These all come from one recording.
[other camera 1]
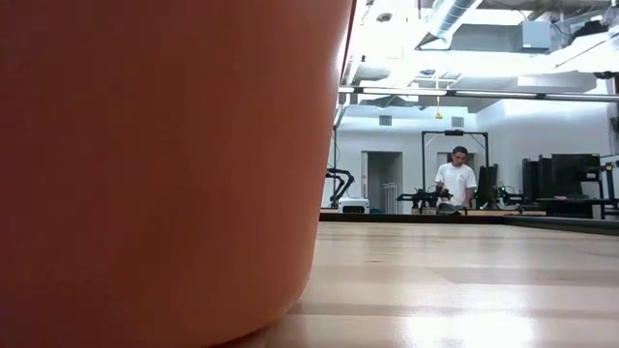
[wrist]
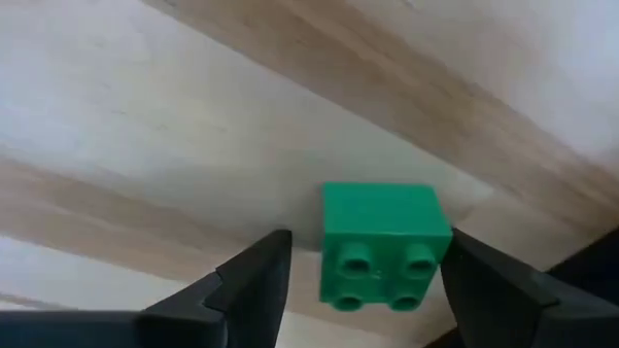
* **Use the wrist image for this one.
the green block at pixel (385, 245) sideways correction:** 0.3 cm to the right
